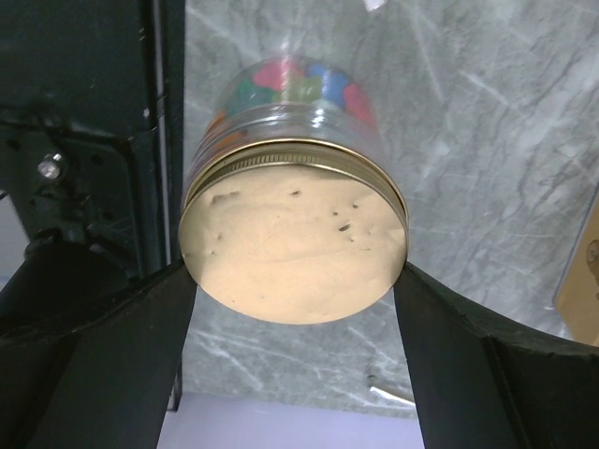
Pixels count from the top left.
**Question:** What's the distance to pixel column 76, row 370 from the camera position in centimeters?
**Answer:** Approx. 7.3 centimeters

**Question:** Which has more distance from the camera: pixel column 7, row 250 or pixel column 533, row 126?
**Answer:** Pixel column 7, row 250

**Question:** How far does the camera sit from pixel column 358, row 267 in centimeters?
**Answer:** Approx. 13.5 centimeters

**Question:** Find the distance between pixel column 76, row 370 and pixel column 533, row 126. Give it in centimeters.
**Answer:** Approx. 20.4 centimeters

